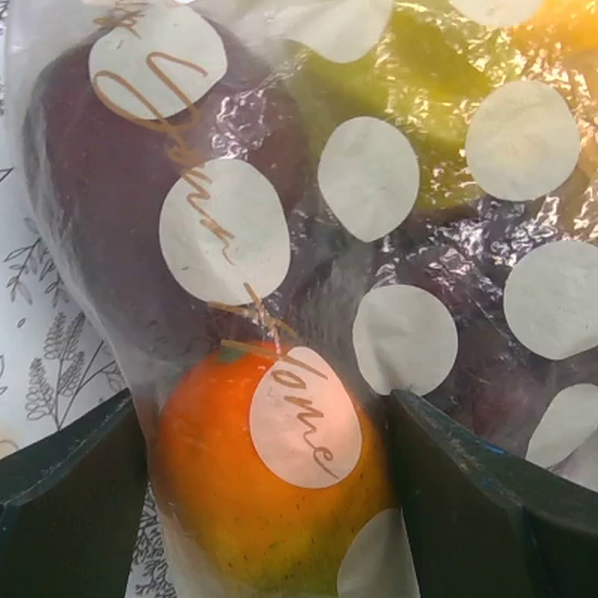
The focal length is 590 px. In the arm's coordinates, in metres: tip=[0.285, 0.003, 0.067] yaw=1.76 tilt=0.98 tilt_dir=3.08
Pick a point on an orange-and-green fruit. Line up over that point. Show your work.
Orange-and-green fruit: at (263, 540)
Where the gripper would land: (270, 399)
Error right in the picture ≈ -0.013 m
Error up in the picture ≈ -0.025 m
Picture right, in the arm's axes = (cos(yaw), sin(yaw)) = (cos(1.76), sin(1.76)) = (-0.188, 0.982)
Picture up, in the arm's axes = (-sin(yaw), cos(yaw)) = (-0.982, -0.188)
Move = error right × picture right + error up × picture up = -0.013 × (-0.188, 0.982) + (-0.025) × (-0.982, -0.188) = (0.027, -0.008) m
Goal = tip + move = (0.285, 0.003) + (0.027, -0.008) = (0.312, -0.005) m
Distance to move = √(0.027² + (-0.008)²) = 0.028 m
Lined up before the move (within 0.02 m)? 0.028 ≥ 0.02, so no
